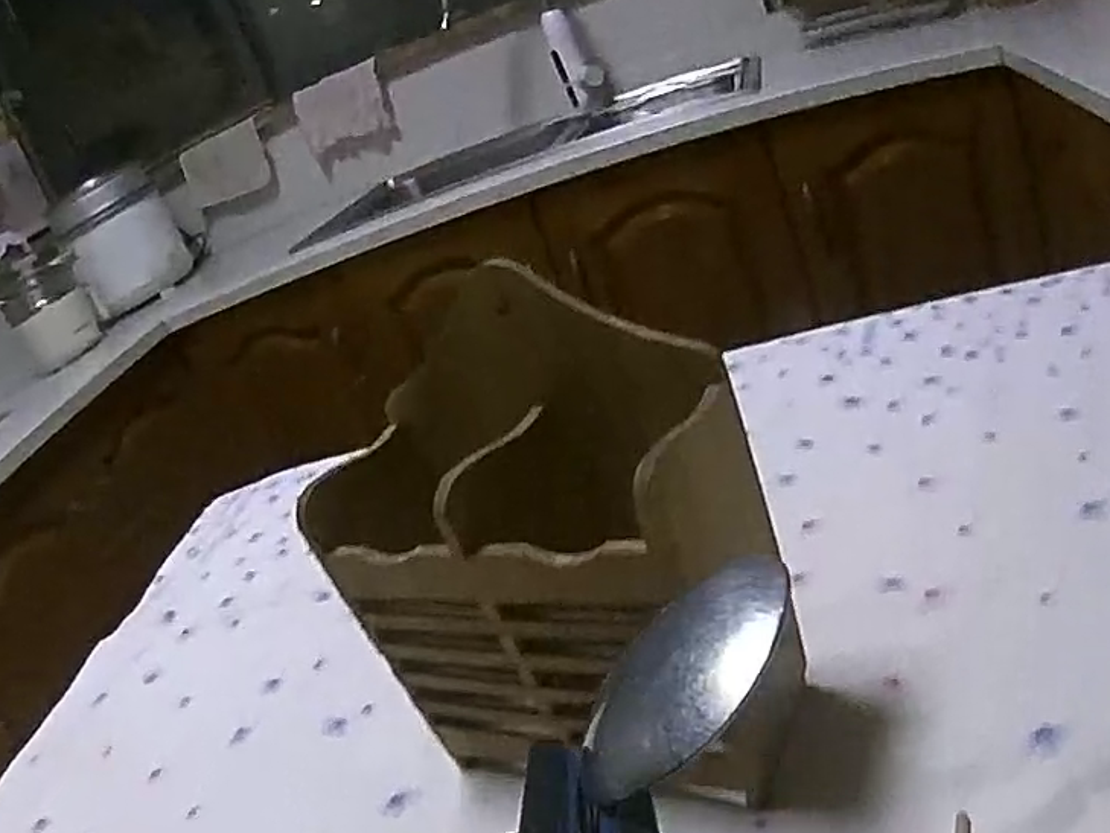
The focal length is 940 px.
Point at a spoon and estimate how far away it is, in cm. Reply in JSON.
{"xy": [708, 651], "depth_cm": 11.8}
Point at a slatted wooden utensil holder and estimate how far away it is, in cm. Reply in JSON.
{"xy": [556, 472], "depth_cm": 32.1}
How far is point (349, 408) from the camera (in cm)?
155.6
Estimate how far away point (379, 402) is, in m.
1.536
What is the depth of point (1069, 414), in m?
0.419
